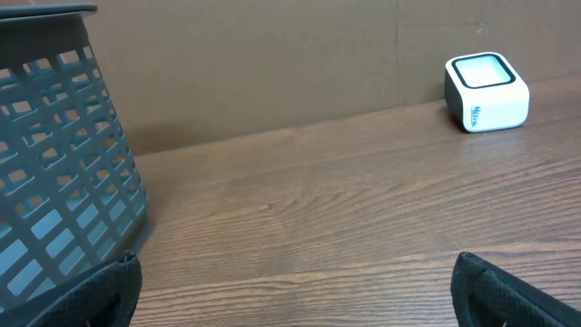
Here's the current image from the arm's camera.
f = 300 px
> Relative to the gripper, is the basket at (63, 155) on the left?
Yep
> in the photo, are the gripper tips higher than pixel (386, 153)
Nope.
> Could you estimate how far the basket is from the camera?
It's roughly 274 mm from the lens.
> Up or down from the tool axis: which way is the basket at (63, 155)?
It's down in the gripper's frame.
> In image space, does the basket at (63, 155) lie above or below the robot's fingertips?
The basket at (63, 155) appears above the robot's fingertips in the image.
